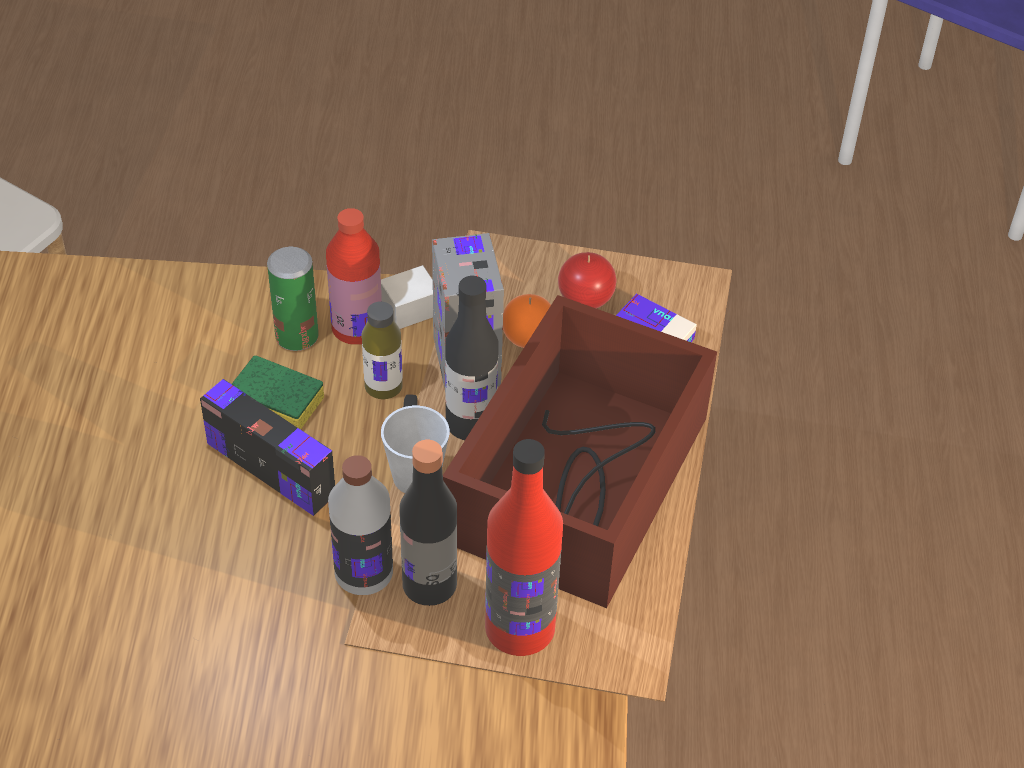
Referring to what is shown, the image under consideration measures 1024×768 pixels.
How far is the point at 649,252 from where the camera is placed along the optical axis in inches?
137.38

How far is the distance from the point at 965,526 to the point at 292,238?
54.73 inches

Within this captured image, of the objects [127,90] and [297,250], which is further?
[127,90]

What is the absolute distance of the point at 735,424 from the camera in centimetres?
320.7

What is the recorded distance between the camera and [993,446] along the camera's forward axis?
3188 millimetres

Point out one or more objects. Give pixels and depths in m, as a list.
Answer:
- block (409, 296): 2.182 m
- sponge (281, 389): 2.097 m

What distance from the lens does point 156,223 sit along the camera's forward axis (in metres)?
3.509

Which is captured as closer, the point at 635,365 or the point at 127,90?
the point at 635,365

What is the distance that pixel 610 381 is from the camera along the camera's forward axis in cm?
212.7

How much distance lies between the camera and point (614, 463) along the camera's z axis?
6.780 ft

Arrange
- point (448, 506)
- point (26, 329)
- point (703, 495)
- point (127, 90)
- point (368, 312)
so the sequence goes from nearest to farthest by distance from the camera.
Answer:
1. point (448, 506)
2. point (368, 312)
3. point (26, 329)
4. point (703, 495)
5. point (127, 90)

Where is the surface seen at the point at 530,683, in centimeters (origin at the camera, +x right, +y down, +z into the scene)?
(2.0, 31.6, 187.7)

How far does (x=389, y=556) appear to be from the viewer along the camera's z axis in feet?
6.305

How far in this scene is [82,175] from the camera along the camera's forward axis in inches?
141.51

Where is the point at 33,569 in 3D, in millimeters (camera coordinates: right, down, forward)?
(-526, 204, 1956)

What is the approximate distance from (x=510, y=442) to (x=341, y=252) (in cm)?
29.8

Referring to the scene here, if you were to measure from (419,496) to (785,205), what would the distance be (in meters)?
1.947

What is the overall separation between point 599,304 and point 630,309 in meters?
0.039
